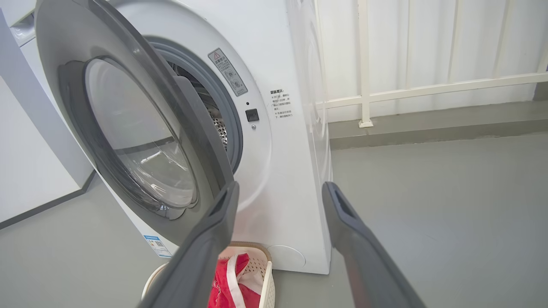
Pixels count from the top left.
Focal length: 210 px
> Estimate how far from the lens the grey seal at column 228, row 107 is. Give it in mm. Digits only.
366
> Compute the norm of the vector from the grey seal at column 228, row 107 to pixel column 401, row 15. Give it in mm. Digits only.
856
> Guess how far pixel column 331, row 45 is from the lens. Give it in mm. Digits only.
890
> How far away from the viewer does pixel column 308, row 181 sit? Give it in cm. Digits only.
38.3
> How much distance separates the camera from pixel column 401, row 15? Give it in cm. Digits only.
80.5
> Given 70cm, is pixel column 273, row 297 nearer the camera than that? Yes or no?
Yes.
